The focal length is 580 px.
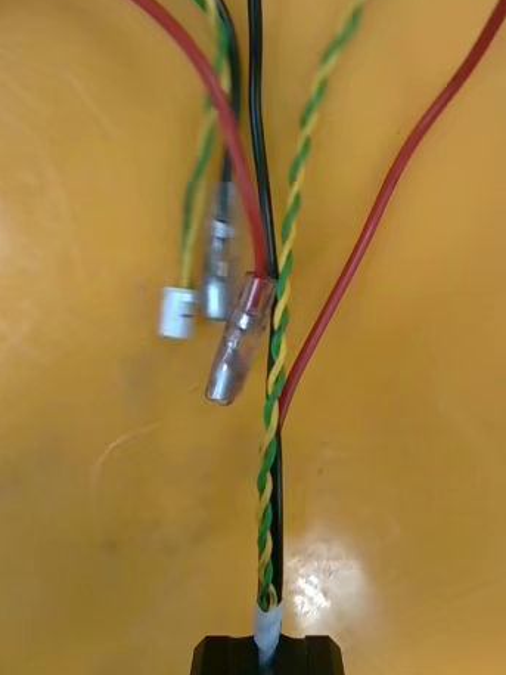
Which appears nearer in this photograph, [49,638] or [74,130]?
[74,130]

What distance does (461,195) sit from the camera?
9.5cm

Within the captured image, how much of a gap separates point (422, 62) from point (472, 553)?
9.3cm

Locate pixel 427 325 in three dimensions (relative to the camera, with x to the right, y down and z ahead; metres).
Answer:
(0.031, -0.002, 0.102)

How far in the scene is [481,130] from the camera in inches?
3.62

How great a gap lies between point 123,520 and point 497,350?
7.9 centimetres

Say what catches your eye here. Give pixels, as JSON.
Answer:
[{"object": "black wire", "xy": [255, 120]}, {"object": "cable", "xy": [279, 386]}, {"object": "red wire", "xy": [410, 149]}]

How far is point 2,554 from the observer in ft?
0.39

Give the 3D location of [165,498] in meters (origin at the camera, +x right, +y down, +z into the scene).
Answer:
(-0.017, 0.032, 0.113)

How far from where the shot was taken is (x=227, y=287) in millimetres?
94

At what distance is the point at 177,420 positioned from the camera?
10.8cm

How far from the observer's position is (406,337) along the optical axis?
0.10 meters

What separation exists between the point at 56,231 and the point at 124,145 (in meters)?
0.02

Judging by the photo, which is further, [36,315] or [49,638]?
[49,638]

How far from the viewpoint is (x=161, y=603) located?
0.12 metres

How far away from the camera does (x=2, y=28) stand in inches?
3.44
